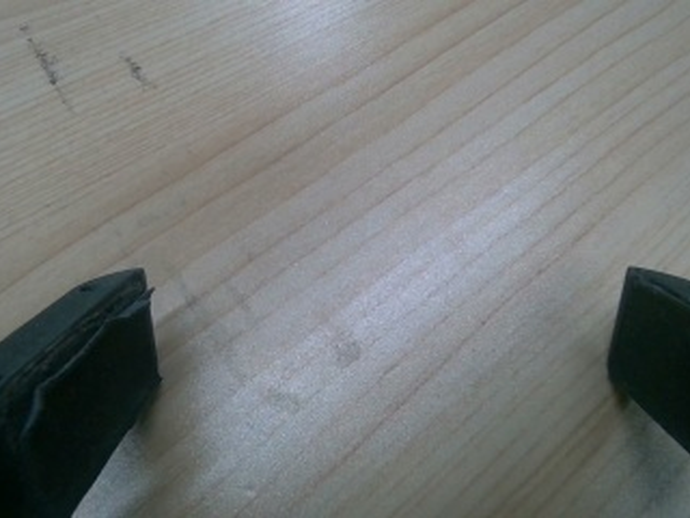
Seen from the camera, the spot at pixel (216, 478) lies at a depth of 8.8 centimeters.
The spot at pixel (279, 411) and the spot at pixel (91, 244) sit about 6.0 centimeters from each other.
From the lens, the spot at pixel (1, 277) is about 10.5 centimeters away.
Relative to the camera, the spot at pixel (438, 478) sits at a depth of 8.9 centimeters.
